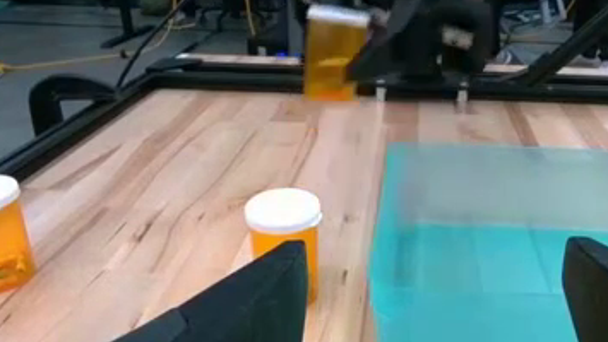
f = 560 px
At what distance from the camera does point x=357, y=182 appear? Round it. 53 cm.
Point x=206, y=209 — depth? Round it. 49 cm.
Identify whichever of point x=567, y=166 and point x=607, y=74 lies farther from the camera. Point x=607, y=74.
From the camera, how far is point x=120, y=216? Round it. 49 cm.
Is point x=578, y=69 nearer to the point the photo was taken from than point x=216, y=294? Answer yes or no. No.
